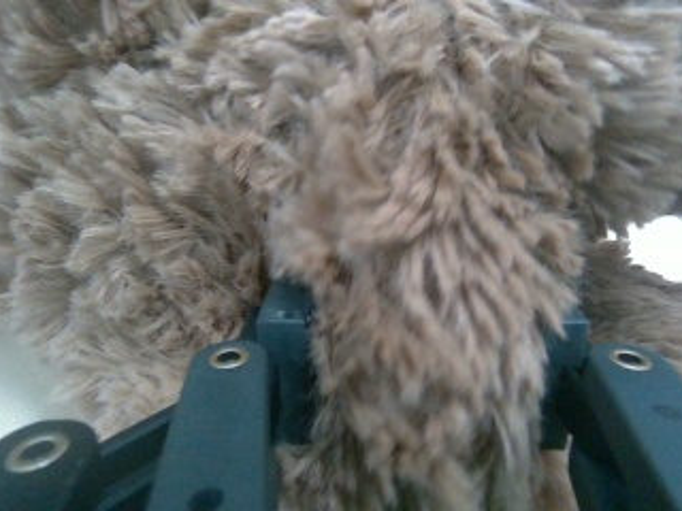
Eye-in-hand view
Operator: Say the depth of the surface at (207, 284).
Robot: 10.0 centimetres, roughly.
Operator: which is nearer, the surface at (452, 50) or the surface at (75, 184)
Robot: It looks like the surface at (452, 50) is nearer.
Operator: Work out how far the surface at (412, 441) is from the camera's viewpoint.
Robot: About 7.0 centimetres from the camera.
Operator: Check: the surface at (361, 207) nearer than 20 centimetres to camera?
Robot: yes
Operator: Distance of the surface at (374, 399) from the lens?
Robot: It's 7.2 centimetres away.
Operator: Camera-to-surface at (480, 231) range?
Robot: Roughly 7.1 centimetres from the viewpoint.
